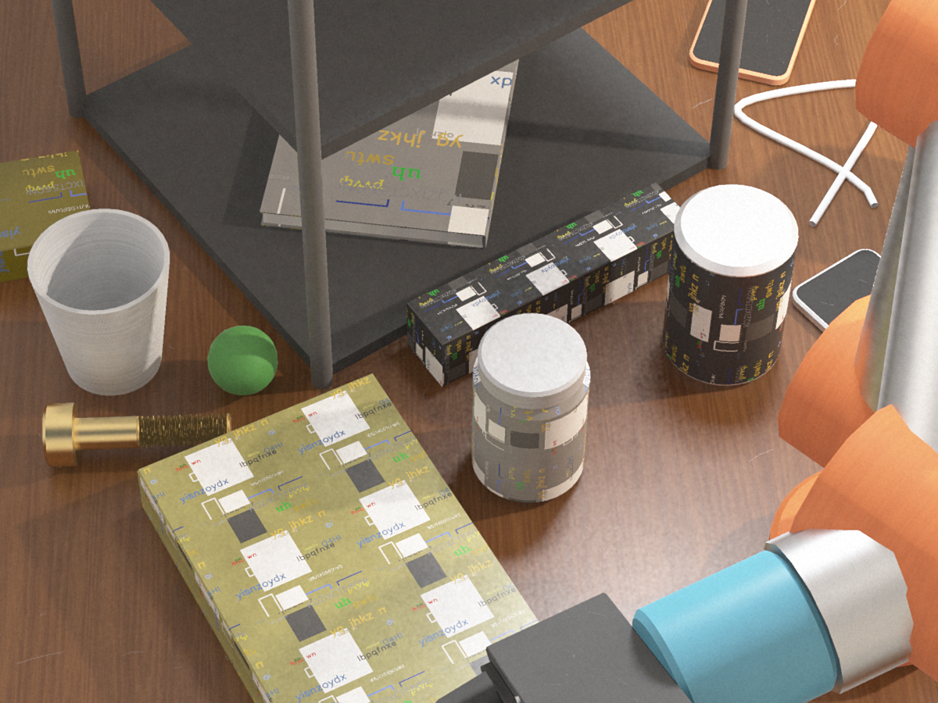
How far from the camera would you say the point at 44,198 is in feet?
5.37

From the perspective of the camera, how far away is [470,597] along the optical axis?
4.704 feet

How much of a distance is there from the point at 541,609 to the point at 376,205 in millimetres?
313

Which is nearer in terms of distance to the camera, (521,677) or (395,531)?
(521,677)

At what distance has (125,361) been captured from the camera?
1.54m

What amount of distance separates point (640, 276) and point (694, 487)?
0.16 metres

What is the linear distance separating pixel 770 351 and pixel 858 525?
462mm

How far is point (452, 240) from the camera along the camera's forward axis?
5.372 ft

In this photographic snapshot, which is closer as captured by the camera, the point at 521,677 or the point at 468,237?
the point at 521,677

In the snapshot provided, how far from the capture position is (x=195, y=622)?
1.46 m

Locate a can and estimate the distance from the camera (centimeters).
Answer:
(728, 283), 150.2 centimeters

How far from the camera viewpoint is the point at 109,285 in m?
1.58

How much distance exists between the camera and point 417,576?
1.44 metres

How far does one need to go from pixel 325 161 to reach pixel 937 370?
63.0 centimetres

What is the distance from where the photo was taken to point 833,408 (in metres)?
1.34

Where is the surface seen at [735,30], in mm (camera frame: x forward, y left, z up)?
(1601, -167, 202)

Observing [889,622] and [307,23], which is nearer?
[889,622]

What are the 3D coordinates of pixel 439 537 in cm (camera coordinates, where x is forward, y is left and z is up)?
(146.0, 1.7, -10.6)
